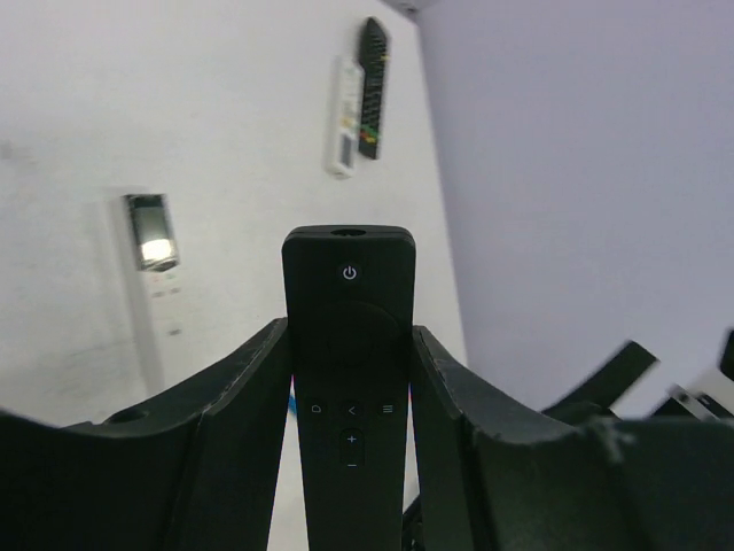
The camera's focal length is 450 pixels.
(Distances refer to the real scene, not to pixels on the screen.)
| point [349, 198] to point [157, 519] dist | 19.8 in |
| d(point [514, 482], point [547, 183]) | 29.0 in |
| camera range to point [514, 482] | 1.9 in |
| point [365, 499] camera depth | 6.6 in |
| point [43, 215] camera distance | 10.8 in |
